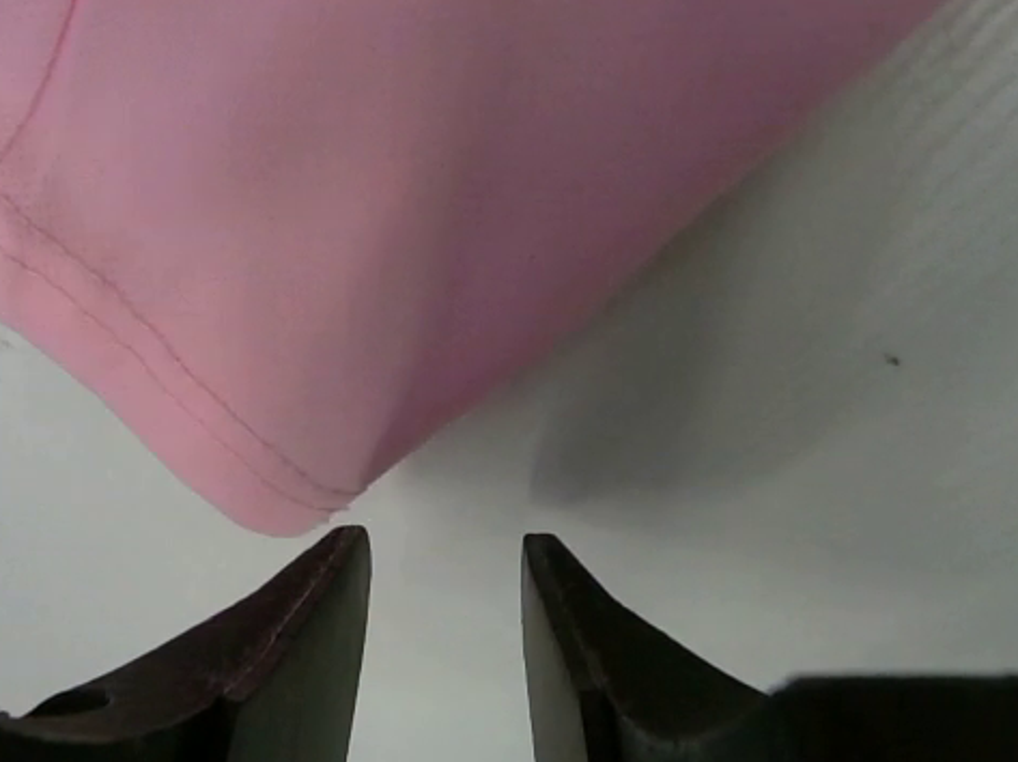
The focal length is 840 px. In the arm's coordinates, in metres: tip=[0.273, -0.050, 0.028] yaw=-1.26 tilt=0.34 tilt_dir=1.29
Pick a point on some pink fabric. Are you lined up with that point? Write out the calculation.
Pink fabric: pixel (295, 177)
Where the gripper would land: (466, 492)
Gap right in the image ≈ -0.021 m
Gap up in the image ≈ 0.063 m
Image right, in the arm's axes = (cos(yaw), sin(yaw)) = (cos(-1.26), sin(-1.26)) = (0.306, -0.952)
Image up, in the arm's axes = (-sin(yaw), cos(yaw)) = (0.952, 0.306)
Move = gap right × image right + gap up × image up = -0.021 × (0.306, -0.952) + 0.063 × (0.952, 0.306) = (0.054, 0.039) m
Target = tip + move = (0.273, -0.050) + (0.054, 0.039) = (0.327, -0.011) m
Distance to move = √(0.054² + 0.039²) = 0.067 m
Lined up (within 0.02 m)? 0.067 ≥ 0.02, so no
